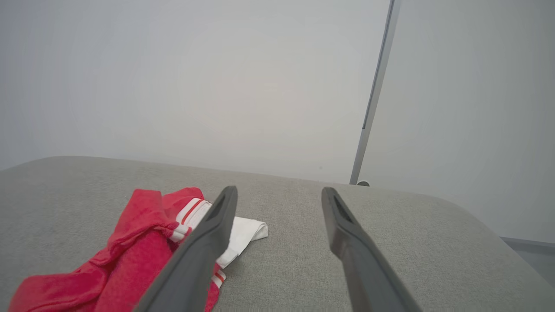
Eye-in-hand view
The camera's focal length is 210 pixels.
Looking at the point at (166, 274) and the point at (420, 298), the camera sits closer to the point at (166, 274).
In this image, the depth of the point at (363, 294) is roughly 61 millimeters.
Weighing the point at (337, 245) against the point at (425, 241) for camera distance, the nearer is the point at (337, 245).
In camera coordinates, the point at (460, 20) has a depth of 518 millimeters.
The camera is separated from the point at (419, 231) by 336 millimeters.
